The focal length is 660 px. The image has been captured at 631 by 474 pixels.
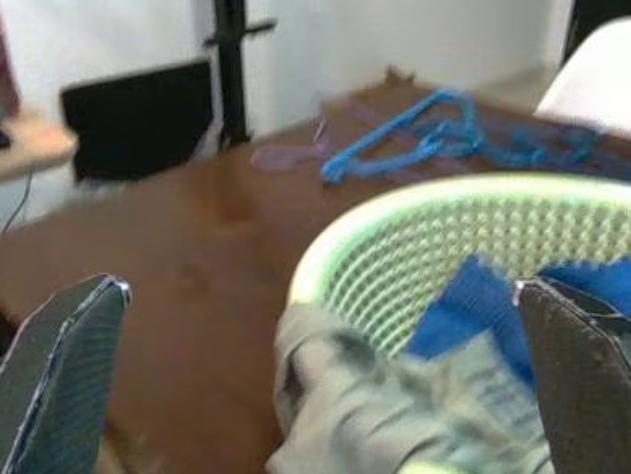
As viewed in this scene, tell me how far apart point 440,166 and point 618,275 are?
0.983 ft

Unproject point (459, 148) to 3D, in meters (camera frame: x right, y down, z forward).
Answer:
(0.153, -0.095, 0.715)

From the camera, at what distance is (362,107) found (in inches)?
32.48

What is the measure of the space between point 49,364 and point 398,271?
14.25 inches

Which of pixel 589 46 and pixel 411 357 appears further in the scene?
pixel 589 46

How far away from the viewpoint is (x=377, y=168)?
0.676 meters

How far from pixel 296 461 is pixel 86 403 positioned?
185mm

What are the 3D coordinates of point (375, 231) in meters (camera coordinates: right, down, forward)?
(0.036, -0.004, 0.413)

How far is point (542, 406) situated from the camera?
0.105 m

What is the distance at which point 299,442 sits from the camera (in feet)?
0.858

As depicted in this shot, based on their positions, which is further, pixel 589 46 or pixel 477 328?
pixel 589 46

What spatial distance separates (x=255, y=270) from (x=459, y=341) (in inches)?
6.50

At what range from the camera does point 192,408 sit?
1.254 feet

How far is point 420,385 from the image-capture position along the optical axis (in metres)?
0.368

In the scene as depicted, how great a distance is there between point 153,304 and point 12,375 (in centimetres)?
40.5

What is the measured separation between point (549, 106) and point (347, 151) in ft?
1.522

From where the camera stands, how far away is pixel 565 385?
9.7 centimetres

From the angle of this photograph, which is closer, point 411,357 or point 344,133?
point 411,357

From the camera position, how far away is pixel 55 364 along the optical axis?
0.257ft

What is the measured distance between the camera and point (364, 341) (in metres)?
0.310

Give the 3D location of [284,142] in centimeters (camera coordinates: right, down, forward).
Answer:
(-3.6, -10.8, 74.4)
